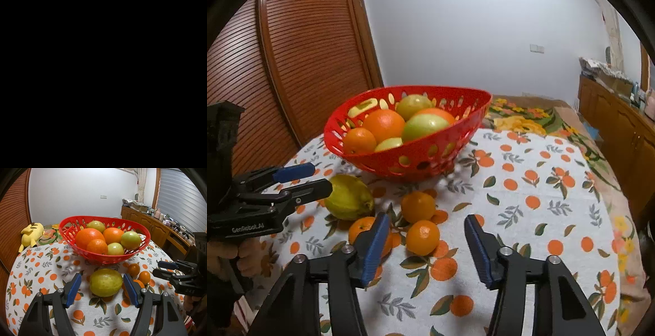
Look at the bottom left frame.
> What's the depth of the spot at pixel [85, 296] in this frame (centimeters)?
15.3
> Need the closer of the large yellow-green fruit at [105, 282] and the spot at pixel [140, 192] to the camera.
large yellow-green fruit at [105, 282]
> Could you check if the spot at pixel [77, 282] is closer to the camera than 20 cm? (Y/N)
Y
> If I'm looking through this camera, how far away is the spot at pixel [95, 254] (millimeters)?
123
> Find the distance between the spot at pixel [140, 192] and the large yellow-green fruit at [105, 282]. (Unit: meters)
2.336
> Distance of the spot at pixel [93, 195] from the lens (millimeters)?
1565
